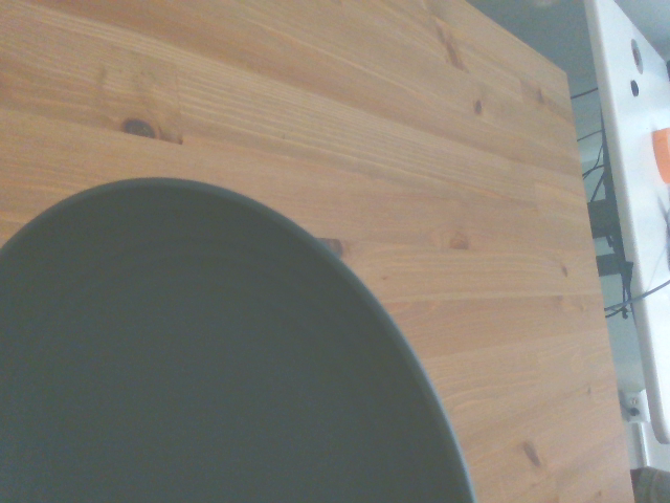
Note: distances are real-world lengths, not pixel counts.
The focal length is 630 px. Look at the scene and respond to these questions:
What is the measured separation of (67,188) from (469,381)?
38.2 cm

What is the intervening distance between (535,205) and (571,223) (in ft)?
0.366

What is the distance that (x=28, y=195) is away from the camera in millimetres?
286

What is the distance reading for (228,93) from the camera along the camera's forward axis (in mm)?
390

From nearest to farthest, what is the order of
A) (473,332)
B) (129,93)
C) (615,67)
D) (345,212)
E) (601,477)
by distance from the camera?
1. (129,93)
2. (345,212)
3. (473,332)
4. (601,477)
5. (615,67)

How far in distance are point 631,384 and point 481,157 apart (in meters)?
1.238

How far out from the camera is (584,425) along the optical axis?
2.428 feet

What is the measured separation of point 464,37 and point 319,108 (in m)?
0.282

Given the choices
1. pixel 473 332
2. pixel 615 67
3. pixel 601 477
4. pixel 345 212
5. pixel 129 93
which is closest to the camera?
pixel 129 93

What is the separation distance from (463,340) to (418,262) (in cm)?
8.9

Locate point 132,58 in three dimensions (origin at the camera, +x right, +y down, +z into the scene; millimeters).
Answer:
(-106, -107, 341)

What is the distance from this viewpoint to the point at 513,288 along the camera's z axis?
0.657 m

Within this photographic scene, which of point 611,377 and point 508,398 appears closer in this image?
point 508,398

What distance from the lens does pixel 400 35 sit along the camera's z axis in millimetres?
564

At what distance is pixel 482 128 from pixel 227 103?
1.162 ft

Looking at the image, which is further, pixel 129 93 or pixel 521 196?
pixel 521 196

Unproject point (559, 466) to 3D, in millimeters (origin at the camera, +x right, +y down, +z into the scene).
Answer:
(238, 218, 669)

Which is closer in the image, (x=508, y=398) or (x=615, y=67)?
(x=508, y=398)

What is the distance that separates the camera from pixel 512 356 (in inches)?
24.77

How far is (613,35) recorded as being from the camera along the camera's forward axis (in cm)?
107.4

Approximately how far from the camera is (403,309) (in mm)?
498

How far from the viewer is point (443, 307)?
0.545 metres

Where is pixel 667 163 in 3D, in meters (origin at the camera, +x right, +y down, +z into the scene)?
(0.610, -0.173, 1.162)
